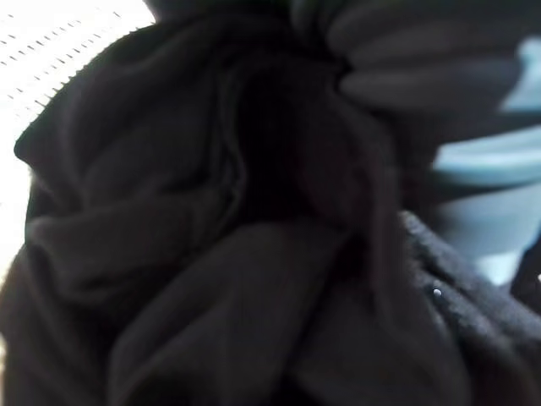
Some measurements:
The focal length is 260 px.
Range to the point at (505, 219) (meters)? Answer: Looks like 0.071 m.
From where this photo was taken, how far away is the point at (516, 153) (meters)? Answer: The camera is 0.064 m from the point at (516, 153).
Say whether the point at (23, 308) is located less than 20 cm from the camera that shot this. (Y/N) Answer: Y
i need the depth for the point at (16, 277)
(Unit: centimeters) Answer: I'd say 7.0 cm.
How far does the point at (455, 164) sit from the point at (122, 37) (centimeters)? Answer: I'd say 9.4 cm.
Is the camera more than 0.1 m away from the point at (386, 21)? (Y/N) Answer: N
